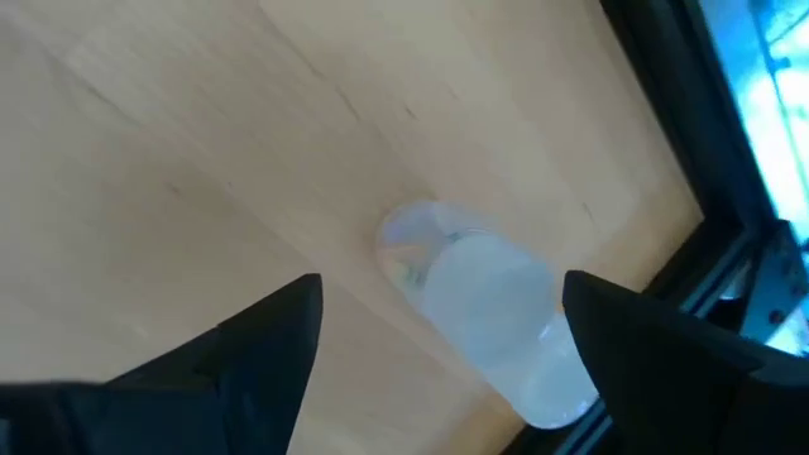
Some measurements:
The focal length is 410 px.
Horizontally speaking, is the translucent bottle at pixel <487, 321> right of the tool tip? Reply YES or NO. YES
